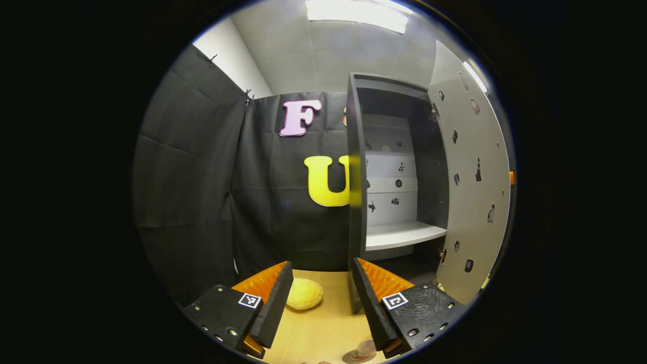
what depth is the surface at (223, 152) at 1073 mm
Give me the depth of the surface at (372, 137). 746 mm
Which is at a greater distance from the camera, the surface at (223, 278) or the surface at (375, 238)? the surface at (223, 278)
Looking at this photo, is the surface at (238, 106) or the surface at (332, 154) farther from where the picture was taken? the surface at (238, 106)
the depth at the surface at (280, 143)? 1076 mm
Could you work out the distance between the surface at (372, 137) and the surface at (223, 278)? 1439 mm
